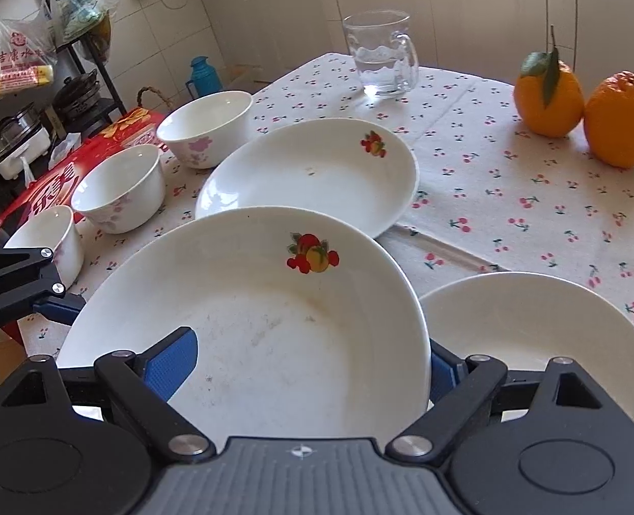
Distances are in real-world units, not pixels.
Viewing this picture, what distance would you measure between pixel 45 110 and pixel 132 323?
4.532 feet

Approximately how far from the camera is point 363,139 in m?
0.333

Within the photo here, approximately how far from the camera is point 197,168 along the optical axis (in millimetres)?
385

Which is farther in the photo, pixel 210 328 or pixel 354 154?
pixel 354 154

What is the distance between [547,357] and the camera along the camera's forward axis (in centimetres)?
18.3

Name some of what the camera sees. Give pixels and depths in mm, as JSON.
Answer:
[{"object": "cherry-print tablecloth", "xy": [544, 204], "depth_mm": 269}]

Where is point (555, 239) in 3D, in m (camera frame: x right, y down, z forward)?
(0.180, -0.012, 0.245)

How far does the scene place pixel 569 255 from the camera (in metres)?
0.232

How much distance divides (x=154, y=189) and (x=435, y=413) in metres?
0.342

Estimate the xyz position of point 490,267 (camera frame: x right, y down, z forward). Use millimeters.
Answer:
(119, 7, 241)

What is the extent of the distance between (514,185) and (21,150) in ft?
4.524

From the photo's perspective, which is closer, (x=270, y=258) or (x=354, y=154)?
(x=270, y=258)

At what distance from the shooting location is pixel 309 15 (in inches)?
50.02

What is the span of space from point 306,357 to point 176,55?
1927mm

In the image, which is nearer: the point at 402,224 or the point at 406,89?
the point at 402,224

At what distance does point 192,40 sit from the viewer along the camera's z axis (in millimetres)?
1632

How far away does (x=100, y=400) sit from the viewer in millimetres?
80

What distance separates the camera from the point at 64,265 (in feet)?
0.966
